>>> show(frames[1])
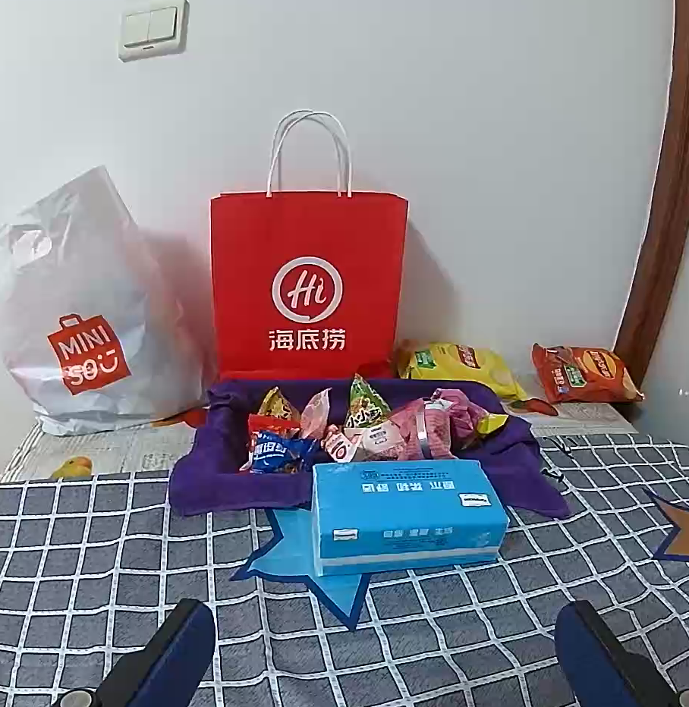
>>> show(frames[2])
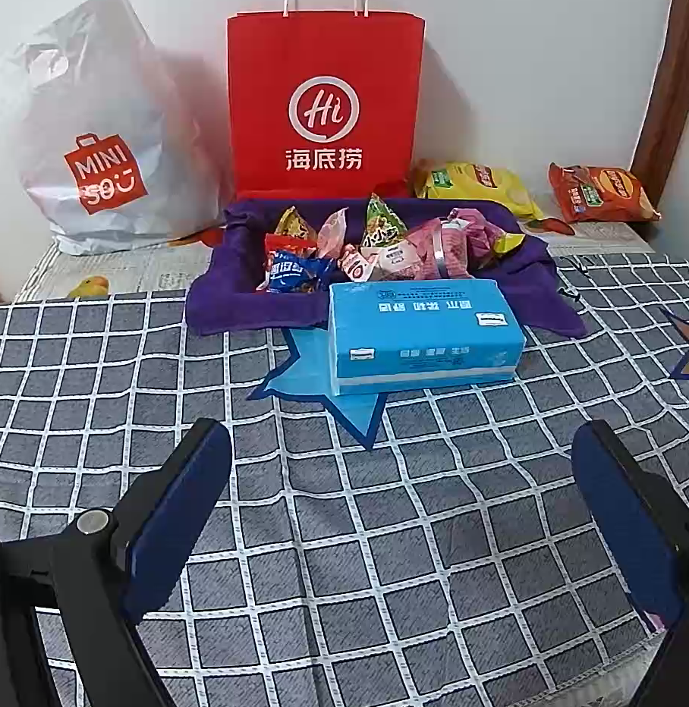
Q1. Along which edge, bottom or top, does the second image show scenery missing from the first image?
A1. Bottom.

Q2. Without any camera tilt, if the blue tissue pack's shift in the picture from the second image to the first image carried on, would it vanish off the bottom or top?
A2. Bottom.

